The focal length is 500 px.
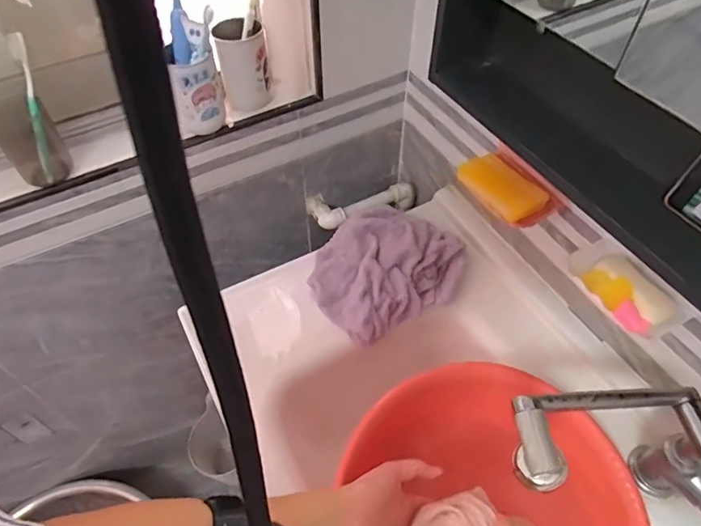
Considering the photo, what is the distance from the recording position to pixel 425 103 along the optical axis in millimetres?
961

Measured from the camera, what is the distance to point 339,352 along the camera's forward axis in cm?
75.6

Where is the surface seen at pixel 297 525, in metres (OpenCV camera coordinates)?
(-0.050, 0.244, 0.464)

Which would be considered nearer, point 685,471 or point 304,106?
point 685,471

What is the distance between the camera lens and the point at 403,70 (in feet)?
3.015

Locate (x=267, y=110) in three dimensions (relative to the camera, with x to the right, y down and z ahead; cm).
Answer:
(-14.1, -25.7, 84.9)

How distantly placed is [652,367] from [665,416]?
63mm

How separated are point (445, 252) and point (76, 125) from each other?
62.3 cm

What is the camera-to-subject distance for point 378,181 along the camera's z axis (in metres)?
1.102

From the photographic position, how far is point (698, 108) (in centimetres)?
181.6

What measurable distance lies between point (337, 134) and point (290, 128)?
10.3cm

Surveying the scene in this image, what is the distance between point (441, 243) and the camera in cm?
81.4

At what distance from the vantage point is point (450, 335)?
0.775m

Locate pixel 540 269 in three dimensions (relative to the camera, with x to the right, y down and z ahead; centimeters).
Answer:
(29.3, 1.0, 79.0)

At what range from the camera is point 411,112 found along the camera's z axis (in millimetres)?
997

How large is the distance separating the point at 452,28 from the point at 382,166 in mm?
456

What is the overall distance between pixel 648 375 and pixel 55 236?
0.882m

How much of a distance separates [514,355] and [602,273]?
0.192m

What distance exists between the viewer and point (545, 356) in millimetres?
730

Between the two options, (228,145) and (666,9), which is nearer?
(228,145)

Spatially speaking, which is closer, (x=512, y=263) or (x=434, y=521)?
(x=434, y=521)

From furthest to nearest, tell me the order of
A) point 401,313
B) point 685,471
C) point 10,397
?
point 10,397
point 401,313
point 685,471

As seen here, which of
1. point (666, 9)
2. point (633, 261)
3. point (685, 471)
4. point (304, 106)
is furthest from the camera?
point (666, 9)
